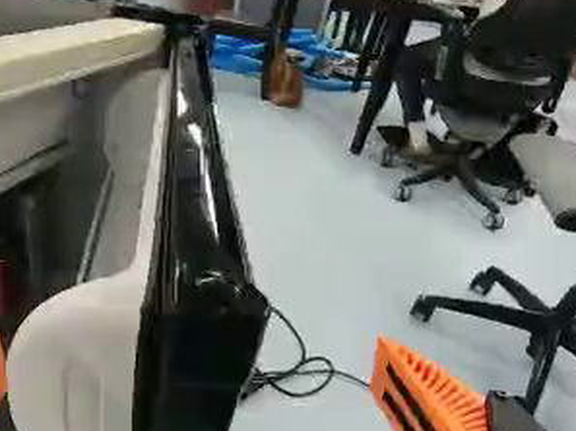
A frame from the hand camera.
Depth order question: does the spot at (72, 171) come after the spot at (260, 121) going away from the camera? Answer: No
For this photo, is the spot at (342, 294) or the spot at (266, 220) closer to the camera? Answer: The spot at (342, 294)
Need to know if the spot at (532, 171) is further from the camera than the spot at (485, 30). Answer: No
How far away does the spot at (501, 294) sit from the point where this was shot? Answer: 1.78m
